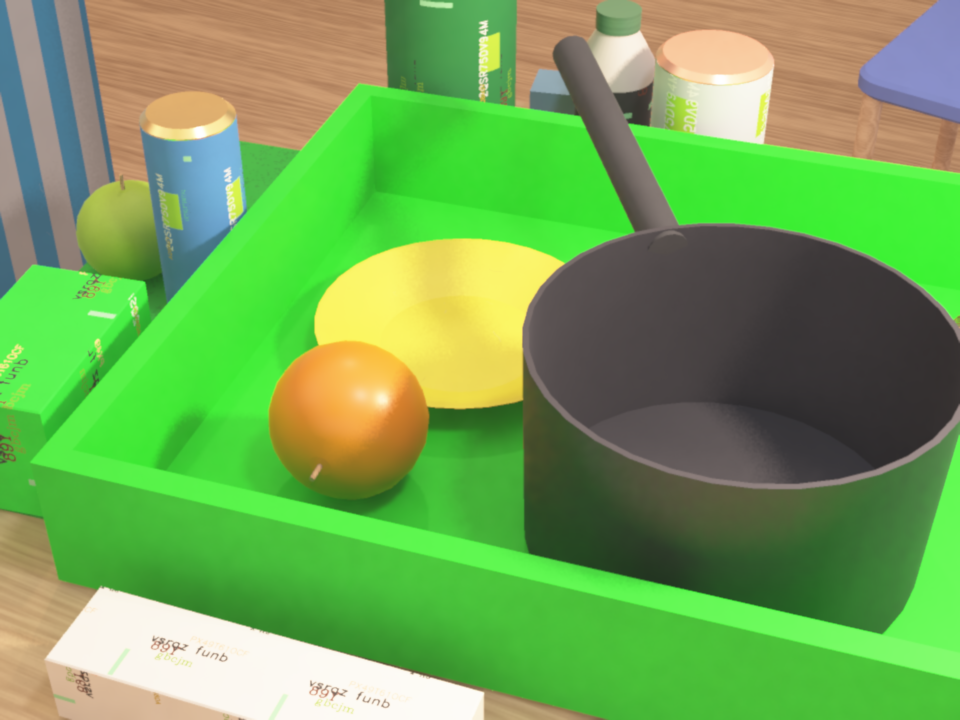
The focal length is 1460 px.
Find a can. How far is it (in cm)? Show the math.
Location: (191, 179)
Edges: (151, 201), (243, 187)
Size in the image = √((243 - 151)² + (201 - 187)²) = 93 px
Physical size ≈ 5.2 cm
Depth = focal length · physical size / size in the image = 1460 · 5.2 / 93 = 81.6 cm
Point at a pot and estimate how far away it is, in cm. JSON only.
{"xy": [733, 402], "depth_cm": 79.7}
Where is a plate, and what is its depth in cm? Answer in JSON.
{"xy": [443, 314], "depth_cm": 87.2}
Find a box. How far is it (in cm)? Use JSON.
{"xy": [56, 360], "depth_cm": 72.9}
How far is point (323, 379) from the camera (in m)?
0.703
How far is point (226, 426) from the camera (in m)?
0.795
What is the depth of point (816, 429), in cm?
78.1
